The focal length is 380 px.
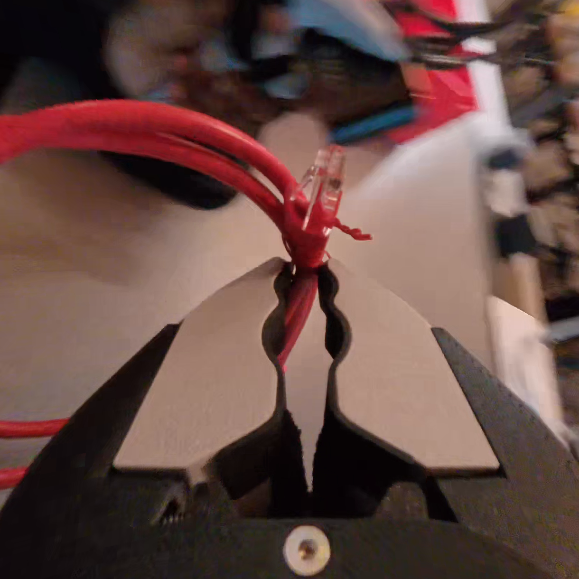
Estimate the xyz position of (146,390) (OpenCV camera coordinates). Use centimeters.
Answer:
(-2.8, 2.0, 7.9)

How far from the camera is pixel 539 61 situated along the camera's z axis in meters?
2.03

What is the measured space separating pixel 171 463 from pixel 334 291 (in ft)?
0.20

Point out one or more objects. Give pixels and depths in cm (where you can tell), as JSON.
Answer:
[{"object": "coiled red ethernet cord", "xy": [98, 123]}, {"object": "table", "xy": [49, 275], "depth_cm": 21.4}]

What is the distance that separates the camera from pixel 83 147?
3.83 inches

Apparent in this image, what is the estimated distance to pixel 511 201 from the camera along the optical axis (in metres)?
0.71

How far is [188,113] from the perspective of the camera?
0.10 metres

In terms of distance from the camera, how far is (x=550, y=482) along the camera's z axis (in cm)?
6.0

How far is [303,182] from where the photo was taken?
125mm

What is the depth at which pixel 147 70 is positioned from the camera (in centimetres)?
21.9

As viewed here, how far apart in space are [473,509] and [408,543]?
14 millimetres

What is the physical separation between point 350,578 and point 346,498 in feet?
0.84

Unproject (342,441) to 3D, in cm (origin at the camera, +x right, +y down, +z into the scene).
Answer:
(1.0, 2.8, 7.0)

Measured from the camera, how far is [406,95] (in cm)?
18.4
